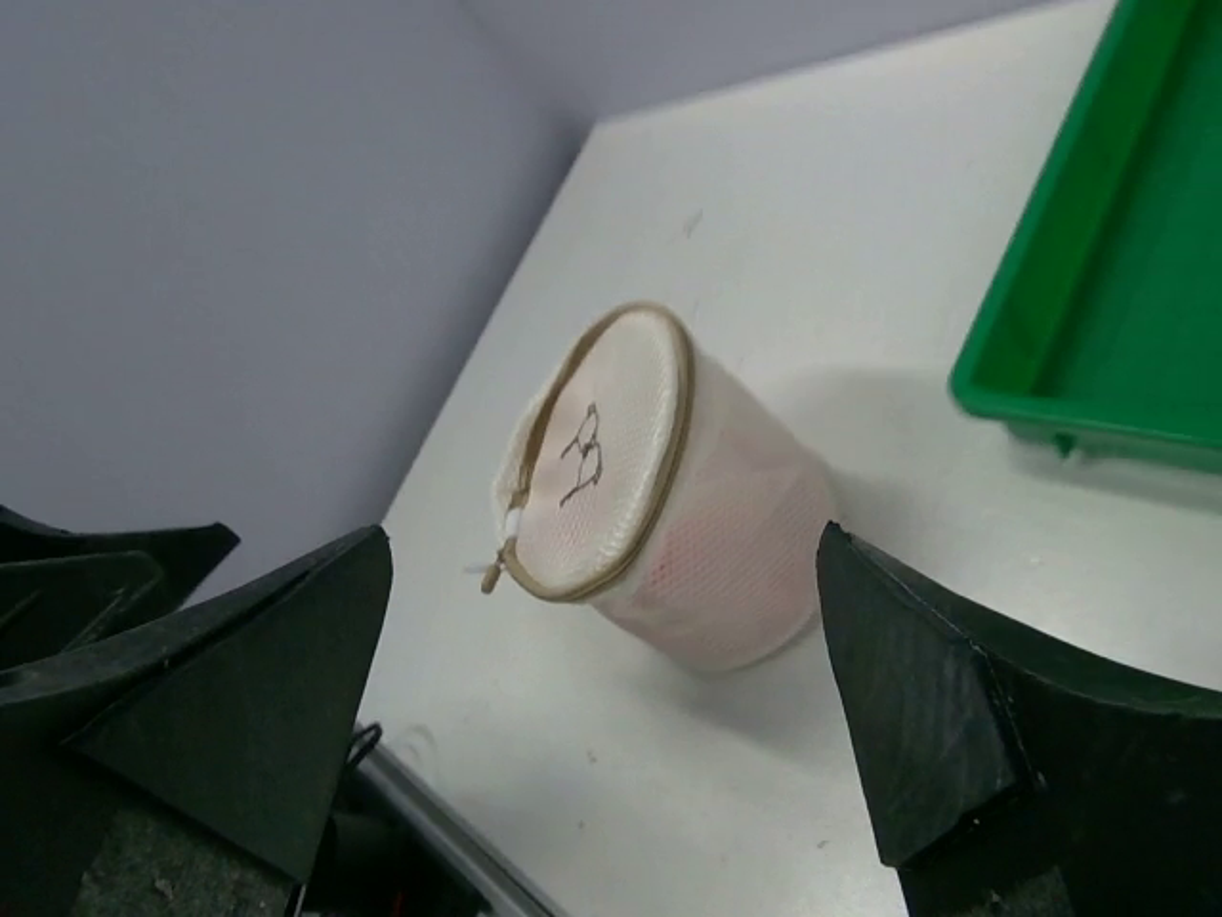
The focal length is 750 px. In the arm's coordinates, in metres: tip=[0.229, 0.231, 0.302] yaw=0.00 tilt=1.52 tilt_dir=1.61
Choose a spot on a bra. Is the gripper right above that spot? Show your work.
Bra: pixel (764, 526)
Going straight down, the gripper lands at: (1019, 803)
Offset right in the picture ~ -0.066 m
Offset up in the picture ~ 0.127 m
Picture right, in the arm's axes = (cos(yaw), sin(yaw)) = (cos(0.00), sin(0.00)) = (1.000, 0.000)
Picture up, in the arm's axes = (-sin(yaw), cos(yaw)) = (0.000, 1.000)
Move = offset right * picture right + offset up * picture up = -0.066 * (1.000, 0.000) + 0.127 * (0.000, 1.000) = (-0.066, 0.127) m
New position = tip + move = (0.229, 0.231) + (-0.066, 0.127) = (0.163, 0.358) m
Length of the move = sqrt((-0.066)**2 + 0.127**2) = 0.143 m
Lined up (within 0.02 m)? 0.143 >= 0.02, so no
